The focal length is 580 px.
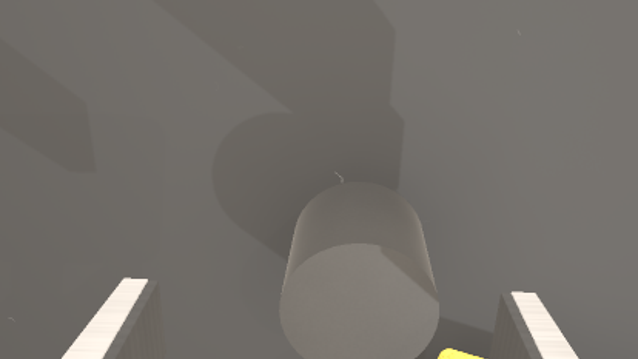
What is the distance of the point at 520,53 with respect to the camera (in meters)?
0.15

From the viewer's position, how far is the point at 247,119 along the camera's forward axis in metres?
0.17

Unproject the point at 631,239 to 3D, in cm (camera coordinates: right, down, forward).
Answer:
(9.5, 1.8, 17.2)

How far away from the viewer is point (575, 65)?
154 millimetres

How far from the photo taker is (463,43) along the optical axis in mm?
154

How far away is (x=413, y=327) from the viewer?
142mm

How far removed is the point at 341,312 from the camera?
142 millimetres

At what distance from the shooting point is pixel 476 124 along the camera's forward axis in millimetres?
162

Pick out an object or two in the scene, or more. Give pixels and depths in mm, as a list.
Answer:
- cylinder [359, 282]: 138 mm

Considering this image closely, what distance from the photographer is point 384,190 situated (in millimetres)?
167

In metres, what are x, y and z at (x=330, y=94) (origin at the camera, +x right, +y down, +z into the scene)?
(0.003, -0.023, 0.161)
